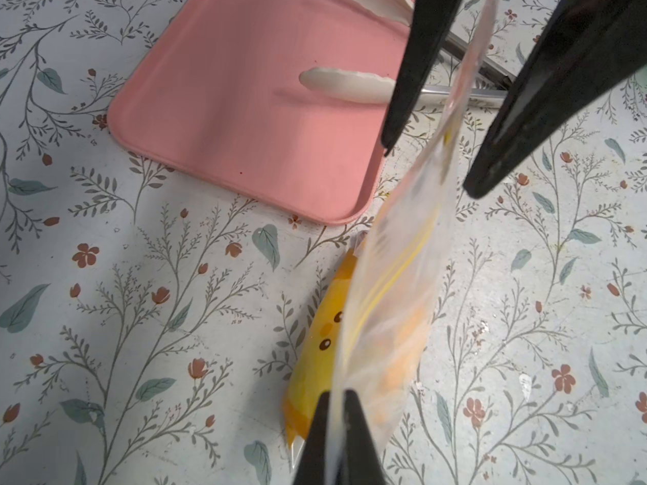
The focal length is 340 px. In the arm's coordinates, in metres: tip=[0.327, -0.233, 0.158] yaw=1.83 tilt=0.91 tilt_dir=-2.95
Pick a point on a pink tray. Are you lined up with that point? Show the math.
Pink tray: pixel (215, 110)
Spot straight below the gripper: (316, 395)
Offset right in the image ≈ -0.092 m
Offset up in the image ≈ 0.204 m
Image right, in the arm's axes = (cos(yaw), sin(yaw)) = (cos(1.83), sin(1.83)) = (-0.256, 0.967)
Image up, in the arm's axes = (-sin(yaw), cos(yaw)) = (-0.967, -0.256)
Move = offset right × image right + offset up × image up = -0.092 × (-0.256, 0.967) + 0.204 × (-0.967, -0.256) = (-0.174, -0.141) m
Goal = tip + move = (0.327, -0.233) + (-0.174, -0.141) = (0.153, -0.374) m
Distance to move = √((-0.174)² + (-0.141)²) = 0.224 m
Lined up (within 0.02 m)? 0.224 ≥ 0.02, so no
